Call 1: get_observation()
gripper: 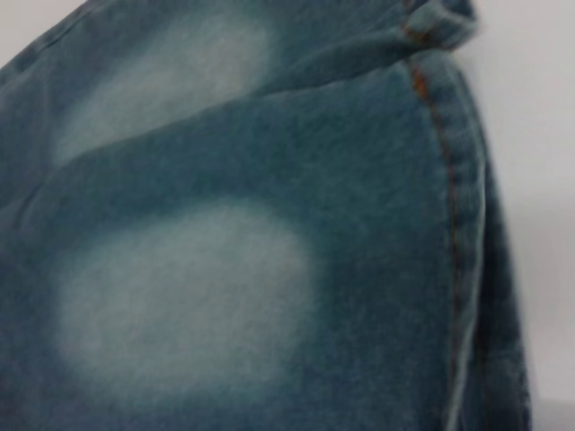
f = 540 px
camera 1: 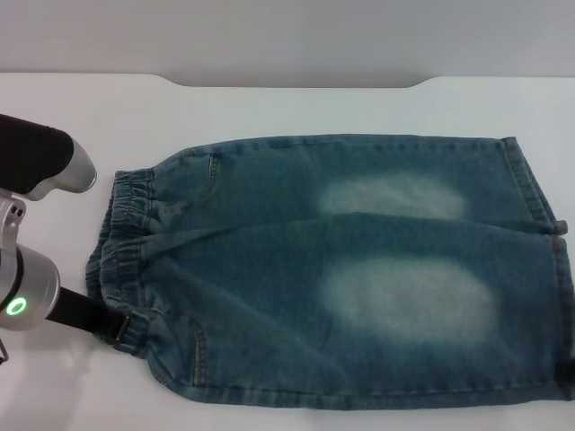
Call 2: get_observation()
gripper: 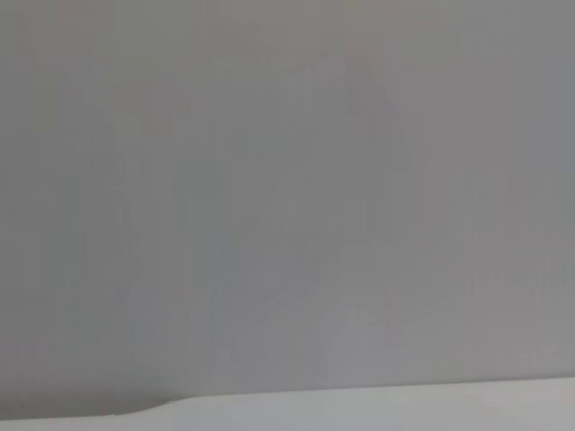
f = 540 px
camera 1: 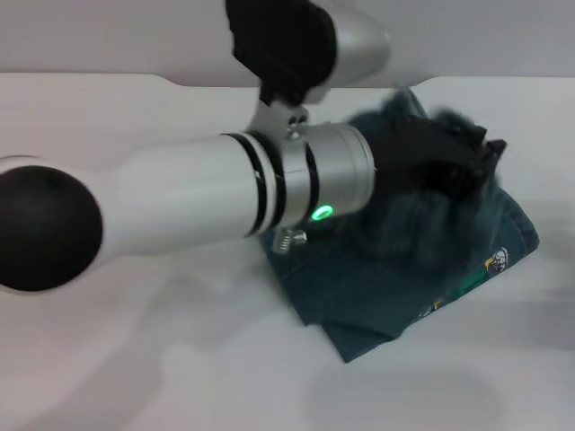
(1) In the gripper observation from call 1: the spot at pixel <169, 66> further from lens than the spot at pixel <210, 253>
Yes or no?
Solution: Yes.
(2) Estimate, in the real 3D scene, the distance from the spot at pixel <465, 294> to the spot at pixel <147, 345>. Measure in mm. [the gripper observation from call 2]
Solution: 246
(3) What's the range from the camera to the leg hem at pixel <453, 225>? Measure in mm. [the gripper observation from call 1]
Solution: 209
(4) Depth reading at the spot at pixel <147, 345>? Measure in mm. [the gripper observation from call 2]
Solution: 423
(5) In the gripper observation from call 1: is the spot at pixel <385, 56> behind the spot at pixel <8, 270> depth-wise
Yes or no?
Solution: No.
